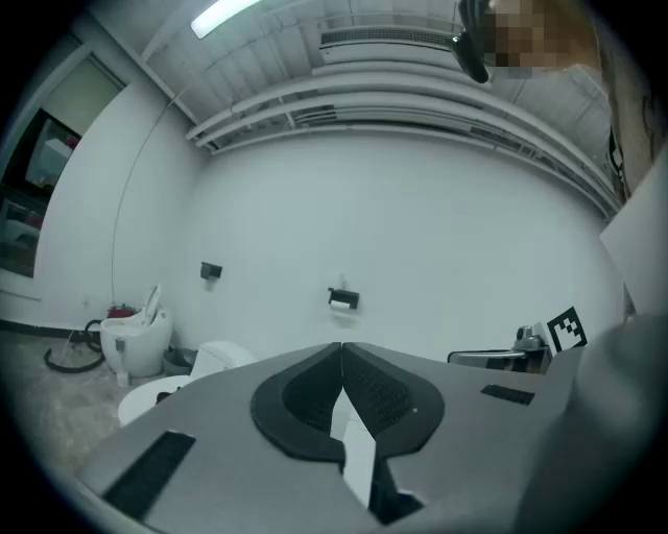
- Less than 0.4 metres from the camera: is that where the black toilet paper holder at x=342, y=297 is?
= Nope.
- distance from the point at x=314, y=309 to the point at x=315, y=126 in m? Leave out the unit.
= 1.578
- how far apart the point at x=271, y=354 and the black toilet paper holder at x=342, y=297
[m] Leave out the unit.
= 0.617
